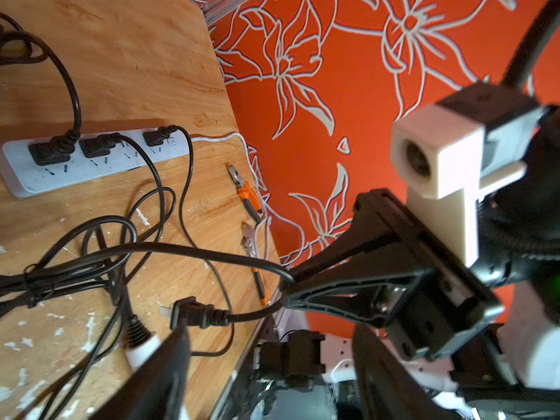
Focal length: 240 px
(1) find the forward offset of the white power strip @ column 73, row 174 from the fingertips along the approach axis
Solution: 159 millimeters
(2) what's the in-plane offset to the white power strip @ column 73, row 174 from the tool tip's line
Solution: left: 194 millimeters; up: 6 millimeters
